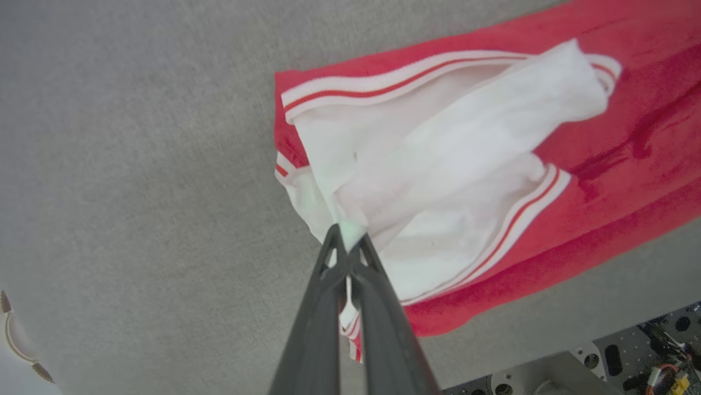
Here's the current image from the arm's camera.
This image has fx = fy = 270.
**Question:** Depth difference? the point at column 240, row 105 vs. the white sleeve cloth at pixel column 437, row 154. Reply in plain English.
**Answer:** The depth gap between the white sleeve cloth at pixel column 437, row 154 and the farther point at column 240, row 105 is 2.9 centimeters.

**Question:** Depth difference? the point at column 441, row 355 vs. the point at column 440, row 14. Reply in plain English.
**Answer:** The depth gap between the point at column 440, row 14 and the farther point at column 441, row 355 is 3.8 centimeters.

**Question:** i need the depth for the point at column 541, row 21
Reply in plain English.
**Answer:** Measured from the camera, the point at column 541, row 21 is 15.8 centimeters away.

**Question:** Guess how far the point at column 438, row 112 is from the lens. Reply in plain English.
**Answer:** The z-distance from the camera to the point at column 438, row 112 is 15.7 centimeters.

